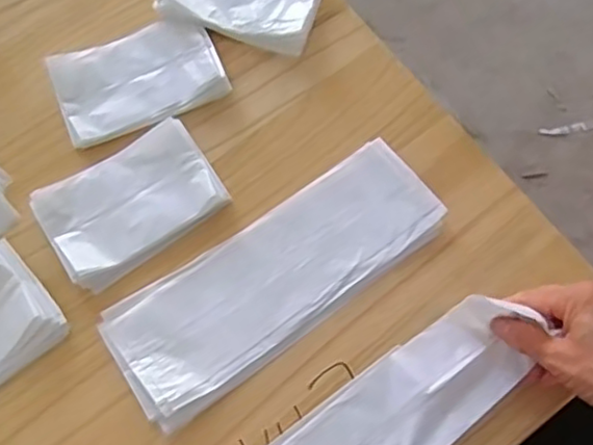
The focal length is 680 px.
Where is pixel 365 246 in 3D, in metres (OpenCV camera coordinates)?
(0.052, 0.018, 0.506)

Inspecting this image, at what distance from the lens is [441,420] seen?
46.5 cm

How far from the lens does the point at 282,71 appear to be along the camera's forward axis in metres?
0.558

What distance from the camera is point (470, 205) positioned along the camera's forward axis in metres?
0.522

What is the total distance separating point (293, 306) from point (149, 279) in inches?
4.31

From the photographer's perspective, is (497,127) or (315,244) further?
(497,127)

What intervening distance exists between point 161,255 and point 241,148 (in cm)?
10.6

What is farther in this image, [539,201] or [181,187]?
[539,201]

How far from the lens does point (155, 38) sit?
563 millimetres

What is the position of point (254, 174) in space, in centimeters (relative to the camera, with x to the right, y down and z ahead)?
(-3.3, -3.8, 53.3)

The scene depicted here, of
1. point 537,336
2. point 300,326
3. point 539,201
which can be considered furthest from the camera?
point 539,201

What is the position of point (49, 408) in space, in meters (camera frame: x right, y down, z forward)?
(-0.173, 0.130, 0.478)

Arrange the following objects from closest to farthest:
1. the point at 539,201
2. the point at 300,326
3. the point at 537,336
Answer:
the point at 537,336 → the point at 300,326 → the point at 539,201

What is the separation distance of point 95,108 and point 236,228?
0.499 ft

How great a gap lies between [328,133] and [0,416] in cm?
31.6

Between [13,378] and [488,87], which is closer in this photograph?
[13,378]

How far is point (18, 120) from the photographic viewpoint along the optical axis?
21.60 inches

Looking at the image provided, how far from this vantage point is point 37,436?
472mm

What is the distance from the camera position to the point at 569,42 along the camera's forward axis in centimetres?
109.2

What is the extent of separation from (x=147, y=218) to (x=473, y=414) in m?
0.275

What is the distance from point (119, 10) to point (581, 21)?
2.709ft

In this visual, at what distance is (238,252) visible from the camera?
51.1cm

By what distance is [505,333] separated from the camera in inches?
18.27
